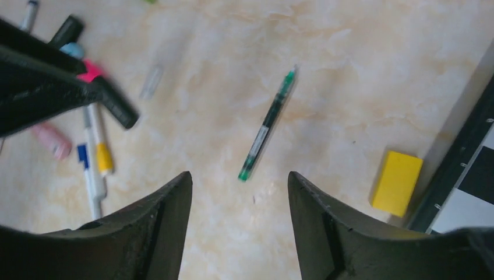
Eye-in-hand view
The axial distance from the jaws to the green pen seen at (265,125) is 92 mm.
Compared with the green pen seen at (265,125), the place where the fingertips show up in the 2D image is lower.
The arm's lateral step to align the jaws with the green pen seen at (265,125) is 22 mm to the right.
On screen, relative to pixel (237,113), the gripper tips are lower.
